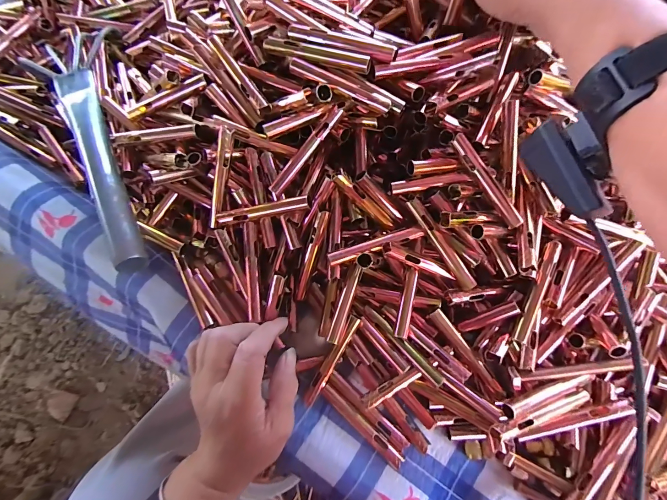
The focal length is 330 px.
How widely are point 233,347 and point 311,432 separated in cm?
10.4

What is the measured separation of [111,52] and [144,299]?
0.301 m

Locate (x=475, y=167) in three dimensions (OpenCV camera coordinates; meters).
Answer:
(0.109, -0.063, 0.258)

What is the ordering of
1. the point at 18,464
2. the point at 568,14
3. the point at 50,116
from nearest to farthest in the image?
1. the point at 568,14
2. the point at 50,116
3. the point at 18,464

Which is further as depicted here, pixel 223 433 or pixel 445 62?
pixel 445 62

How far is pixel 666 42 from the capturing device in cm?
16.6

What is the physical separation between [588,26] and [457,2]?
0.139 m

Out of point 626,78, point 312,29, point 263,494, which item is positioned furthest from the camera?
point 263,494

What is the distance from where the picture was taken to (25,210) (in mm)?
313

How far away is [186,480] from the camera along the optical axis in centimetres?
26.7

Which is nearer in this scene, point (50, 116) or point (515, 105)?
point (515, 105)

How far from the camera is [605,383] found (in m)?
0.264

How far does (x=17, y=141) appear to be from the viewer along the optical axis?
0.357 meters

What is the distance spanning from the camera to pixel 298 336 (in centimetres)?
29.9

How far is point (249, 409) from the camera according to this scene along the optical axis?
0.234m

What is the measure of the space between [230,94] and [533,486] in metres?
0.399

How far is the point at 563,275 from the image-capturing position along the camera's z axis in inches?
10.31

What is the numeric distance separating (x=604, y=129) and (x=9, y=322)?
1.136 meters

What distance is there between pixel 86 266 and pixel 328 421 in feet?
0.864

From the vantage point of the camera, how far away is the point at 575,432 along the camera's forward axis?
10.06 inches

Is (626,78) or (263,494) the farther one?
(263,494)

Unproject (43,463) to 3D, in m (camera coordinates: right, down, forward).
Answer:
(-0.622, 0.458, 0.719)

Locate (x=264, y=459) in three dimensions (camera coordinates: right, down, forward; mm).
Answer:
(-53, 159, 254)
